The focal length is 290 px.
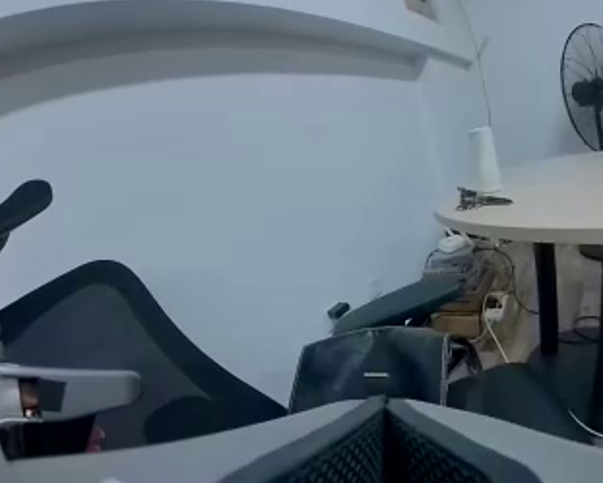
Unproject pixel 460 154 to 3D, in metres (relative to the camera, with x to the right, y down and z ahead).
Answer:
(0.974, -0.577, 1.628)

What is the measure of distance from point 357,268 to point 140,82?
972 mm

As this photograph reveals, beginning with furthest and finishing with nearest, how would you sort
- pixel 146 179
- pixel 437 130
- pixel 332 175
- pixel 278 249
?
pixel 437 130 > pixel 332 175 > pixel 278 249 > pixel 146 179

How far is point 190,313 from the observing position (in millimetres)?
827

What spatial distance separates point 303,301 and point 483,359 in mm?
792

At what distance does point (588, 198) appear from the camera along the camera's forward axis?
35.7 cm

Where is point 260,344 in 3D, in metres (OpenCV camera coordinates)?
(-0.140, 0.327, 0.934)

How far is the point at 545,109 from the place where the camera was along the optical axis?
1373 mm

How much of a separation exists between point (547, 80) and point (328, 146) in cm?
157.4

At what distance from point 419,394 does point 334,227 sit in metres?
0.886

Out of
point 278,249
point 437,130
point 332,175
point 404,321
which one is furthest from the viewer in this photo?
point 437,130

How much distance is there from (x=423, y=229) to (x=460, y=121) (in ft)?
2.733

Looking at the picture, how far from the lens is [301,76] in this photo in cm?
105.9

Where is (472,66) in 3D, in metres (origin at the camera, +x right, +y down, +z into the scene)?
(1.115, -1.270, 1.659)

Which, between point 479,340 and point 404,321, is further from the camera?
point 479,340

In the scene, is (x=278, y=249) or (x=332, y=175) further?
(x=332, y=175)

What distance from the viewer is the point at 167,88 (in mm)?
803

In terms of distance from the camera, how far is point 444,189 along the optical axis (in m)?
1.557

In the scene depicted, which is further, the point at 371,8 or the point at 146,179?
the point at 371,8

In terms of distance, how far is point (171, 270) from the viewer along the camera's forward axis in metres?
0.808

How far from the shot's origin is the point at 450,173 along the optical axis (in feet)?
5.184

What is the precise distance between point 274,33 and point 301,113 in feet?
1.034

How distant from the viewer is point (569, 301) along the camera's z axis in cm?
102.1
